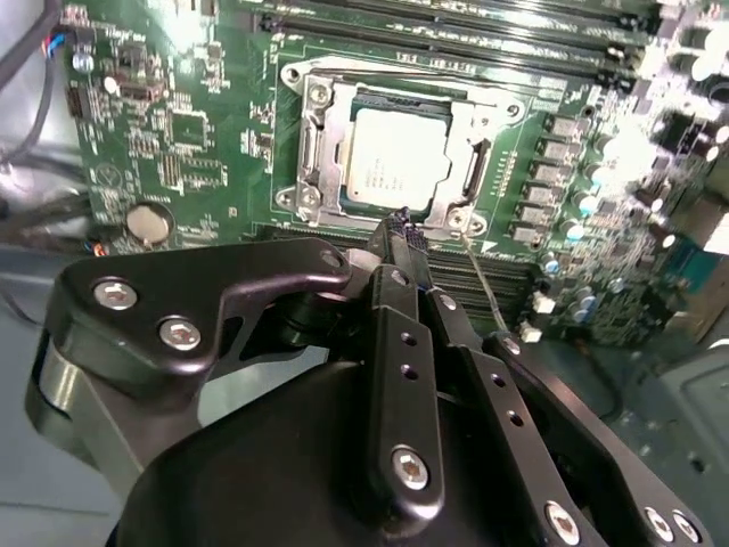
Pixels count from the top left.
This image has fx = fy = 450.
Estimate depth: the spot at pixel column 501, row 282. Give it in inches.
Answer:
9.2 inches
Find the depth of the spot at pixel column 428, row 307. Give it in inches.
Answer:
4.7 inches
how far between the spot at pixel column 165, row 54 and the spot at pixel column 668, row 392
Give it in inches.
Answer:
10.3 inches
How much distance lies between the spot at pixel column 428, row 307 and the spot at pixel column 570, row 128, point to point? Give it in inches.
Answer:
4.7 inches
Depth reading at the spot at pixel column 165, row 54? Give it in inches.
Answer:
7.2 inches
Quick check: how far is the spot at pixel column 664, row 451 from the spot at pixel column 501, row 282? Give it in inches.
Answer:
4.0 inches
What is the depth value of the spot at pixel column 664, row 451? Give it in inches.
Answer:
7.6 inches
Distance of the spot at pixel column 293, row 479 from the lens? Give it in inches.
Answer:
2.5 inches
